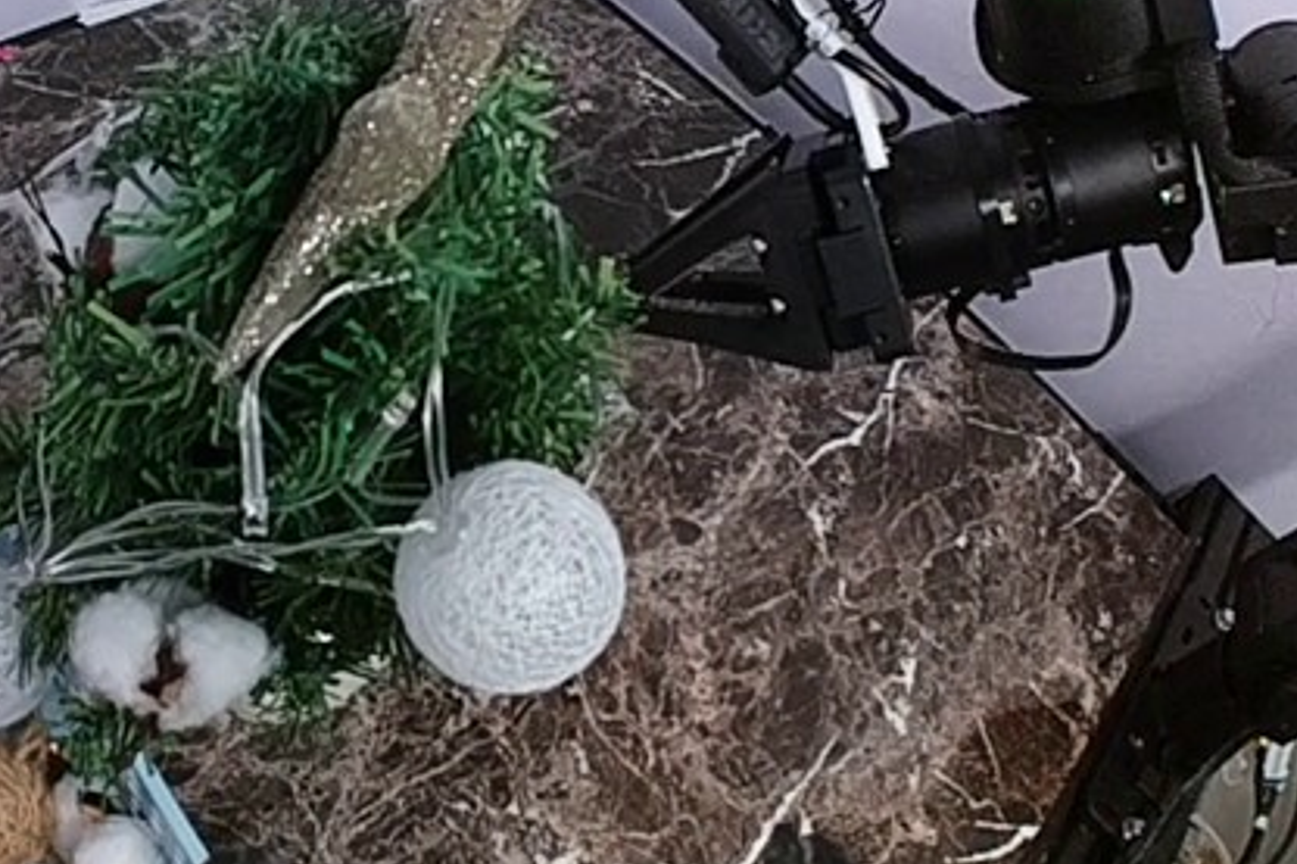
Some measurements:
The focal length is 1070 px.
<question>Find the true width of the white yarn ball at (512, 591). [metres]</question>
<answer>It's about 0.047 m across.</answer>
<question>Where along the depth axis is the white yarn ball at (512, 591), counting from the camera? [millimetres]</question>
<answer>It's 206 mm away.</answer>
